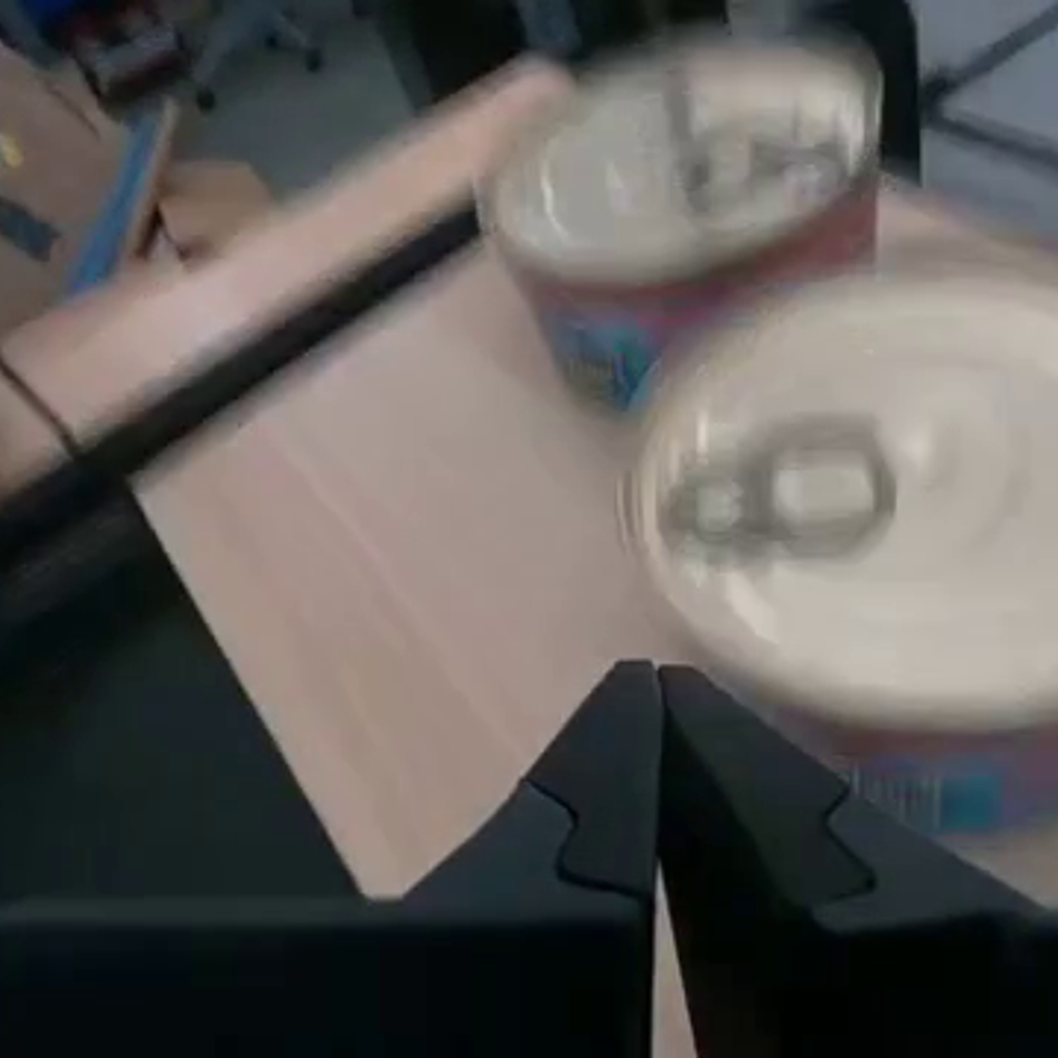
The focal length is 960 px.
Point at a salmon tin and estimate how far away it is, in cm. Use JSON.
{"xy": [680, 195], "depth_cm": 19.4}
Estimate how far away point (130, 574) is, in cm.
28.6
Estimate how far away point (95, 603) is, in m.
0.28
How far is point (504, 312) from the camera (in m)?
0.26
